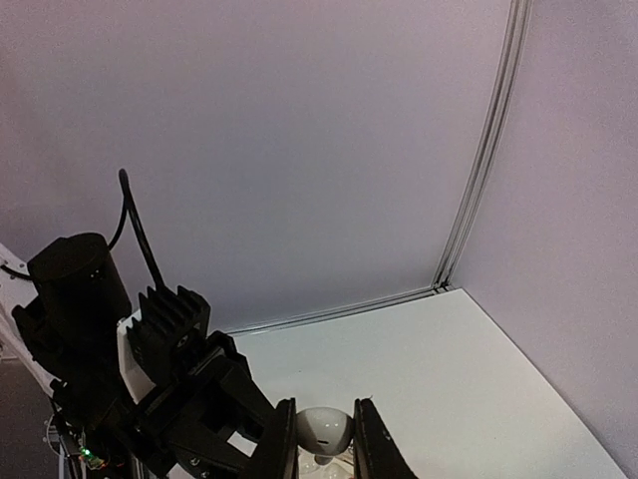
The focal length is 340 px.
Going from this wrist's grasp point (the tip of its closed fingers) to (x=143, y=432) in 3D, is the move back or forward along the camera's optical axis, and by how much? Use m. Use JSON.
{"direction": "forward", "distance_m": 0.060}

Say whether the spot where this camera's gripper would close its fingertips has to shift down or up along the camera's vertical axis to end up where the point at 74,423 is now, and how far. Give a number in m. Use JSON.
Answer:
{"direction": "down", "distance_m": 0.169}

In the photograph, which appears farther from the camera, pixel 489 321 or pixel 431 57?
pixel 489 321

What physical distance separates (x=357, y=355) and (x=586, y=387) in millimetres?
464

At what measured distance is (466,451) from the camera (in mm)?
432

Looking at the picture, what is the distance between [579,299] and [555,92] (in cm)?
38.4

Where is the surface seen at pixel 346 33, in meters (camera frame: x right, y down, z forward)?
(0.039, -0.305, 0.443)

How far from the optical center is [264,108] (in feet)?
1.535

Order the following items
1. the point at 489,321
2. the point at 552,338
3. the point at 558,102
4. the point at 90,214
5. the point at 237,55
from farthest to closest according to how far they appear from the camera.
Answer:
the point at 489,321, the point at 552,338, the point at 558,102, the point at 90,214, the point at 237,55

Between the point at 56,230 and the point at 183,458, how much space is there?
0.467m

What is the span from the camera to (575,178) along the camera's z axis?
18.95 inches

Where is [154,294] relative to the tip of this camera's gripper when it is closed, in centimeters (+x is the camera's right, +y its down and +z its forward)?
(-7.2, -2.9, 3.8)

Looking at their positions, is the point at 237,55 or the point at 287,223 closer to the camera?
the point at 237,55

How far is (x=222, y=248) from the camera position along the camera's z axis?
1.867ft

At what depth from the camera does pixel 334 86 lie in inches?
19.14

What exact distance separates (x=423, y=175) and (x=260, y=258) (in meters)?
0.353

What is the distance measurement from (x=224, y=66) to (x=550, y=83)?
0.567m

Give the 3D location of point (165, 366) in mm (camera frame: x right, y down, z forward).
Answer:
(-70, 58, 137)

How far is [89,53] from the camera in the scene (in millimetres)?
332

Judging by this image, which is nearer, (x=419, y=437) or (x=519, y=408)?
(x=419, y=437)

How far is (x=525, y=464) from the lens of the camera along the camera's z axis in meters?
0.401

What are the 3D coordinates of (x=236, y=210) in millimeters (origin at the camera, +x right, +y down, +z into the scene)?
(-136, -46, 540)

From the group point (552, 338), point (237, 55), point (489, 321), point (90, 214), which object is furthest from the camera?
point (489, 321)

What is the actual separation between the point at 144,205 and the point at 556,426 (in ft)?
2.674

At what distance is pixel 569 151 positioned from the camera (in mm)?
483

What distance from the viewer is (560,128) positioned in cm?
49.1

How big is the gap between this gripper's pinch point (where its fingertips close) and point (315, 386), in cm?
47.4
